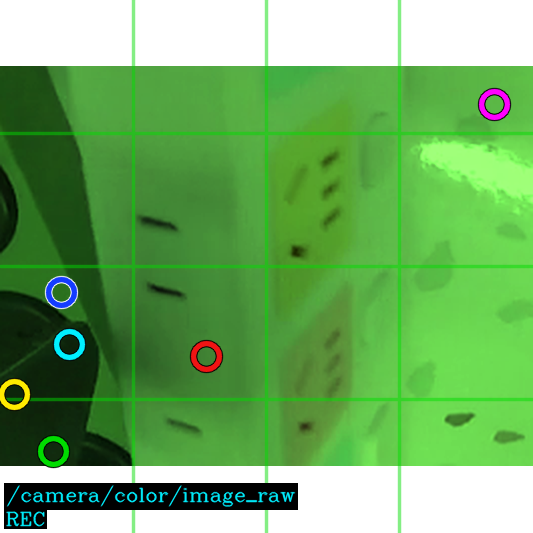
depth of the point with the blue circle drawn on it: 7.9 in
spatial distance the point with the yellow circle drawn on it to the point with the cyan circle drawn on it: 0.8 in
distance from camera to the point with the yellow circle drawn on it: 4.7 in
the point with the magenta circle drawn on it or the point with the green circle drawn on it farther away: the point with the magenta circle drawn on it
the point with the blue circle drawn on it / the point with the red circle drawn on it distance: 3.0 in
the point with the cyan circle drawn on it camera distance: 5.5 in
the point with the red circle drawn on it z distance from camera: 5.4 in
